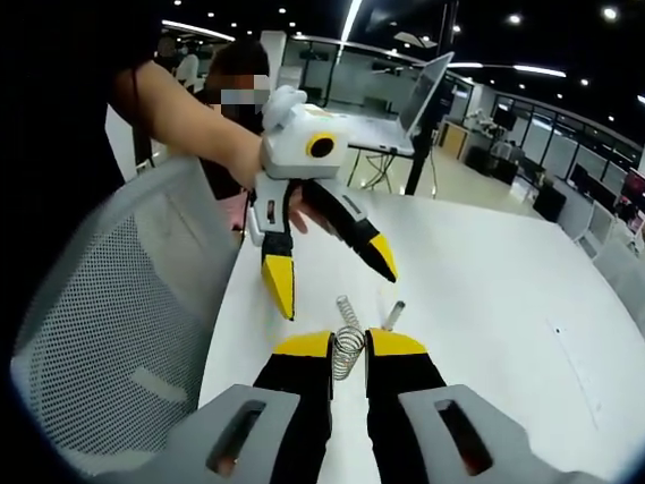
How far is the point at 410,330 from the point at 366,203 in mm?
354

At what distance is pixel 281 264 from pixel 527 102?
647.9cm

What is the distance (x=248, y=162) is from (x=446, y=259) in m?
0.397

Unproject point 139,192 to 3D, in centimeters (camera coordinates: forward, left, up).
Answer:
(20.8, 20.6, 5.1)

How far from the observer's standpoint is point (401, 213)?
55.8 centimetres

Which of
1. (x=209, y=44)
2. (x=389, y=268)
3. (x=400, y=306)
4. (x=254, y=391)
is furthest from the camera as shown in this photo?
(x=209, y=44)

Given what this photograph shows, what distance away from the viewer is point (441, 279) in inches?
15.18

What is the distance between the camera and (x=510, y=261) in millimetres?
453

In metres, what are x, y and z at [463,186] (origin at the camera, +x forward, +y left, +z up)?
(3.224, -2.187, 0.852)

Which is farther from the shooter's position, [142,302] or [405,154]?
[405,154]

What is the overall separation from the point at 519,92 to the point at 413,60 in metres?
2.801

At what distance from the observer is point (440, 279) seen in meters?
0.385

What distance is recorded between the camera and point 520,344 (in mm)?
267

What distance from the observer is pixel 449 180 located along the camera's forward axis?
3300mm

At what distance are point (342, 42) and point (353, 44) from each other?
0.241 metres

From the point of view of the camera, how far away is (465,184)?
132.47 inches

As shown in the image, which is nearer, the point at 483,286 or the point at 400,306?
the point at 400,306

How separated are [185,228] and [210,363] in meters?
0.169

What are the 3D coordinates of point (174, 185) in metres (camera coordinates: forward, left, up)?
(0.257, 0.190, 0.068)

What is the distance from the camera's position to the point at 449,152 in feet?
14.878

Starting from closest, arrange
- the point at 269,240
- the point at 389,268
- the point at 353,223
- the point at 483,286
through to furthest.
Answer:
the point at 269,240 → the point at 389,268 → the point at 353,223 → the point at 483,286

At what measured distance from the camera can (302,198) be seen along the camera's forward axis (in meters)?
0.260

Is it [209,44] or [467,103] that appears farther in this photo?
[467,103]
